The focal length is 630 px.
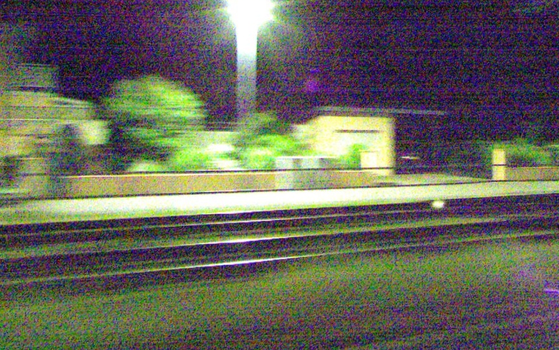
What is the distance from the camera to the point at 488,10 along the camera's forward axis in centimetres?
3756

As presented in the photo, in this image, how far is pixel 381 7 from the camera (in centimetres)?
3530

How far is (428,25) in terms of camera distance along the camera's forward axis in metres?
38.4

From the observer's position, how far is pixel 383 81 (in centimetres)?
3826

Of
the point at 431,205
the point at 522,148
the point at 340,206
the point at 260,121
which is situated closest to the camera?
the point at 431,205

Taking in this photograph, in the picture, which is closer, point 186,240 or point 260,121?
point 186,240

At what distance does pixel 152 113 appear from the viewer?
2258cm

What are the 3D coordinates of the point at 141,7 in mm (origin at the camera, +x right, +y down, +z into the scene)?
(-9638, -11603, 46562)

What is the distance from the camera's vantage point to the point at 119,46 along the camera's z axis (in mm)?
46349

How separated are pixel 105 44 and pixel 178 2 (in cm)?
778

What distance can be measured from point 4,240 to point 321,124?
20.4 m

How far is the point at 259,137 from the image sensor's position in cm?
2691

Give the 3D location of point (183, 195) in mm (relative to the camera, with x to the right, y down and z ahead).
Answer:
(-2535, 523, 17990)

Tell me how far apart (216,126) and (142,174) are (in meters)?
9.58

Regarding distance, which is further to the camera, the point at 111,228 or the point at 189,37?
the point at 189,37

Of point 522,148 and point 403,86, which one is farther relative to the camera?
point 403,86

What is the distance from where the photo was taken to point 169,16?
1822 inches

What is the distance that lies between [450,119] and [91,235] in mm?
42236

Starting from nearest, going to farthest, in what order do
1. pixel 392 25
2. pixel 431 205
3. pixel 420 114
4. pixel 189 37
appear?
pixel 431 205
pixel 420 114
pixel 392 25
pixel 189 37

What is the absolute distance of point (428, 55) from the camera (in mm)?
37616

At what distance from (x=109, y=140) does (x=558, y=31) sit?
110 ft

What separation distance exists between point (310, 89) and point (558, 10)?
58.8 feet

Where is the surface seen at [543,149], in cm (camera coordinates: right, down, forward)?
(1323, -114, 2975)
